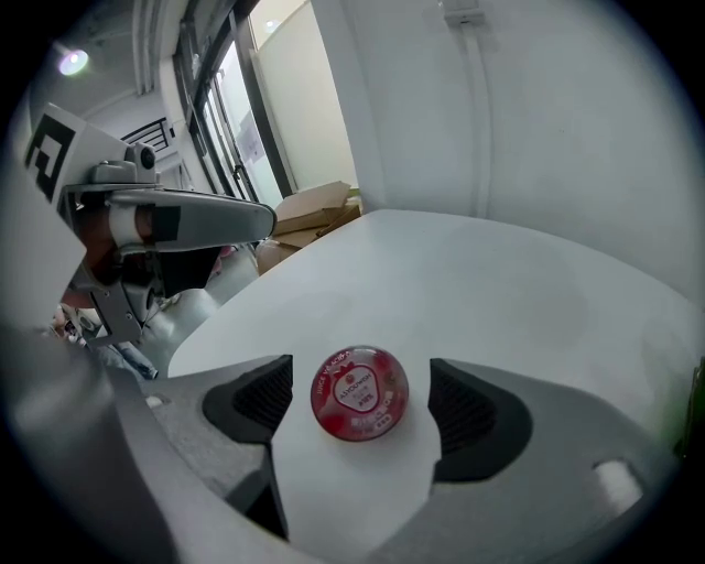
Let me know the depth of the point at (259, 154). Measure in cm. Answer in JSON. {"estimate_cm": 112}
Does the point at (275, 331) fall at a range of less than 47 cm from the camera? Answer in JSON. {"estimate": true}
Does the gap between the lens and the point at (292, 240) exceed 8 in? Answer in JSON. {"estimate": true}
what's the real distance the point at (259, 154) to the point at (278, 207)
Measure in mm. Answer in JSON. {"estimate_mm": 1134}
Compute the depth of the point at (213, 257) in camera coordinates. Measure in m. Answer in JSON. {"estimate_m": 0.11}
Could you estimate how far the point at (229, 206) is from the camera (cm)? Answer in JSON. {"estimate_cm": 8}
